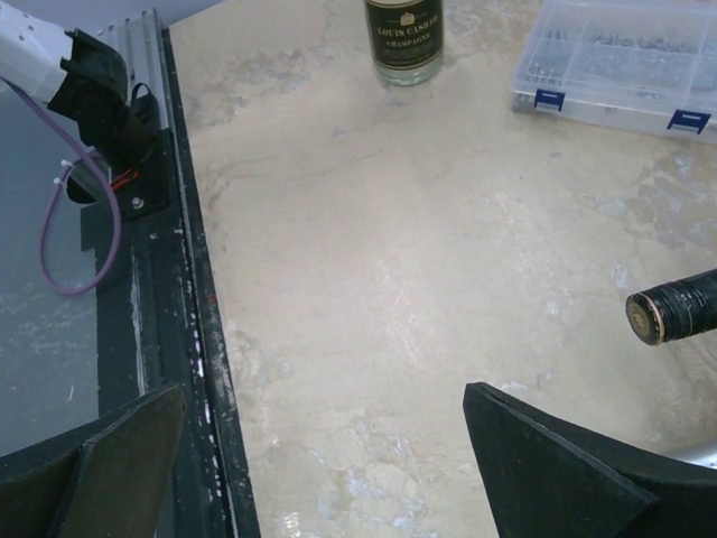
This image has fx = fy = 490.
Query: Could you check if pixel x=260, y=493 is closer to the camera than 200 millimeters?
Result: no
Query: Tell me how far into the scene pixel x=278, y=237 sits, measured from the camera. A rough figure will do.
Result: roughly 516 millimeters
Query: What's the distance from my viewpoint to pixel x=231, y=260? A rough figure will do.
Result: roughly 515 millimeters
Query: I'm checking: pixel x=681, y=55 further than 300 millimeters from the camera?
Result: yes
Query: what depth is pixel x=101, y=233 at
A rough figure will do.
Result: roughly 559 millimeters
